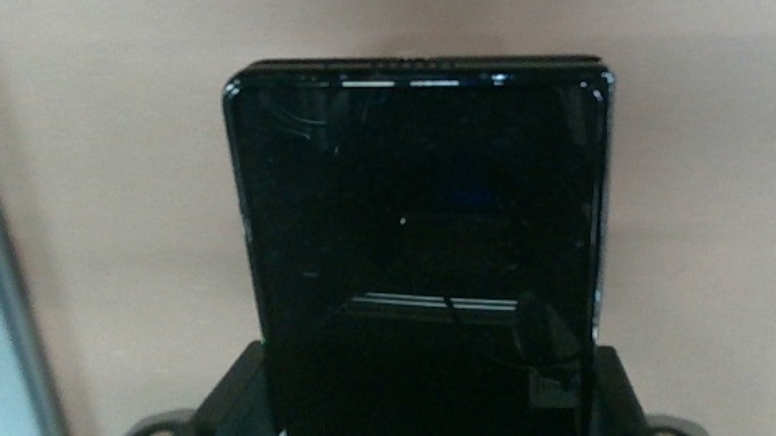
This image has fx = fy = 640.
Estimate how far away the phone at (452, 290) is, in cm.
13.0
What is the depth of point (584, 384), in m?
0.132
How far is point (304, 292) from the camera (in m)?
0.129
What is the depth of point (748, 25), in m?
0.176
